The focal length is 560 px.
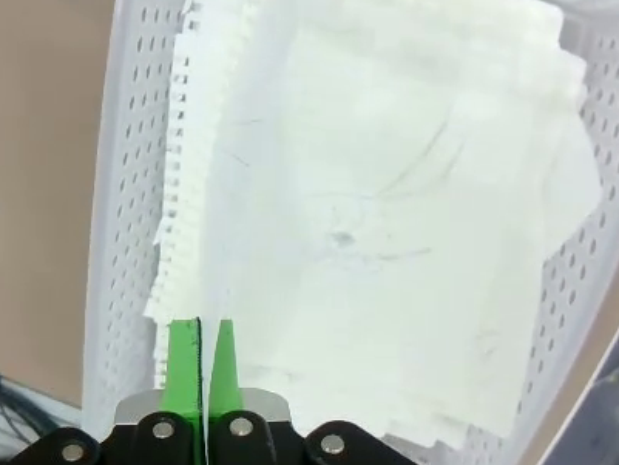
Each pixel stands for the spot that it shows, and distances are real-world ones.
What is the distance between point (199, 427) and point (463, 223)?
17.9cm

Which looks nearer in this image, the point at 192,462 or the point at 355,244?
the point at 192,462

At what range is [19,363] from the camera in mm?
348

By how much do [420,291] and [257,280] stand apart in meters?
0.083

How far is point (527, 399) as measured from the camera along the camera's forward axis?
0.793 ft

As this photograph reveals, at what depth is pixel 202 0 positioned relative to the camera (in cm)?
23.4

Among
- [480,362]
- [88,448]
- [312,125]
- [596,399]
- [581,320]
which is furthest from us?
[596,399]

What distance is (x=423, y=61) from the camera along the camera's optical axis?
0.792 ft

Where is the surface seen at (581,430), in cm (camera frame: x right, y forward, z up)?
(75.6, 135.8, -53.6)

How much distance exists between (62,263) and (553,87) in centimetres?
28.5

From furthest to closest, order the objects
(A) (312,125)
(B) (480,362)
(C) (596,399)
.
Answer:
1. (C) (596,399)
2. (B) (480,362)
3. (A) (312,125)

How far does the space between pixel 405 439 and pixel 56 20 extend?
1.017 feet

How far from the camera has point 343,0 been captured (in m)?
0.233

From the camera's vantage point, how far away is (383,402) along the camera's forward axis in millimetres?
306

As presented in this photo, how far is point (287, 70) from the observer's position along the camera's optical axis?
245 millimetres

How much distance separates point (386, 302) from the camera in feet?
0.921

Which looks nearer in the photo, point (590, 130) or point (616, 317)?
point (590, 130)

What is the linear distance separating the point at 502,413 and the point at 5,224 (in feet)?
0.992

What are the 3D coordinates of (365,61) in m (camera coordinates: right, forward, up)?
(0.026, 0.244, 0.076)

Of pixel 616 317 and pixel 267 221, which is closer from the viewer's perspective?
pixel 267 221

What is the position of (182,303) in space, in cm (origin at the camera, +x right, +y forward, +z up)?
(-6.6, 29.0, -3.8)

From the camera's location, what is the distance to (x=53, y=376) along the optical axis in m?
0.347
